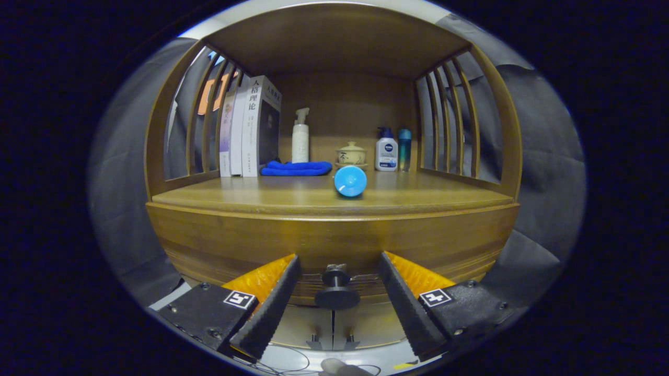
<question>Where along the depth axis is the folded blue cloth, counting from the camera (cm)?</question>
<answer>33.3 cm.</answer>
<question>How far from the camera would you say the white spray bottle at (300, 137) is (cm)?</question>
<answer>40.4 cm.</answer>
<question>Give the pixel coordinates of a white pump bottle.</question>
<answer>(387, 150)</answer>
